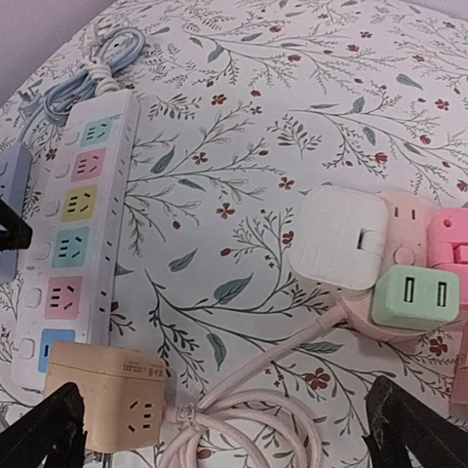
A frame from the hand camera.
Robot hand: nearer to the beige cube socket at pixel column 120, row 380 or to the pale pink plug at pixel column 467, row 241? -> The beige cube socket.
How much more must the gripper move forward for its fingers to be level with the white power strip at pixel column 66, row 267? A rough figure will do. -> Approx. 15 centimetres.
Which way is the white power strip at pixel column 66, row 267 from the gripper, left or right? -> Left.
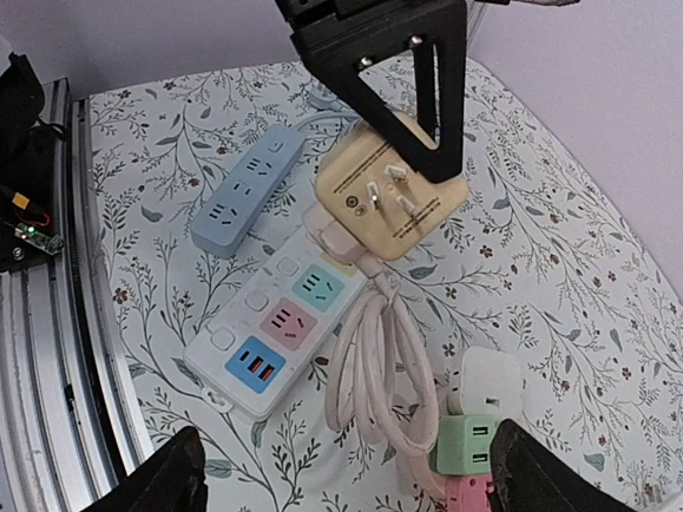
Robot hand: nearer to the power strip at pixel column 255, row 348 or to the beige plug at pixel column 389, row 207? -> The beige plug.
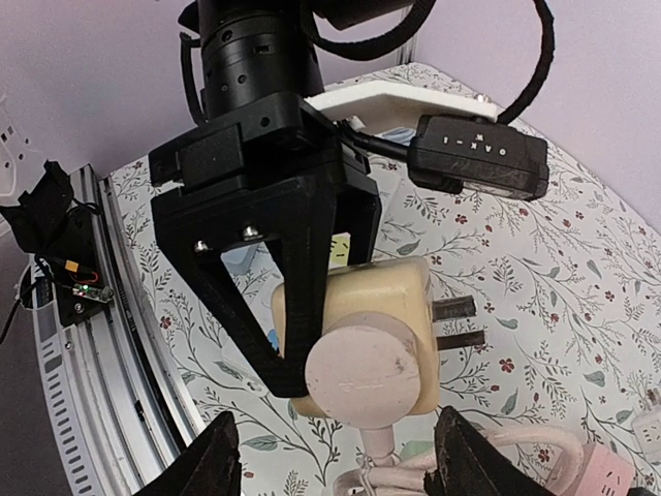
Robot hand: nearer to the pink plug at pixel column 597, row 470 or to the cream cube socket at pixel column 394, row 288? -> The cream cube socket.
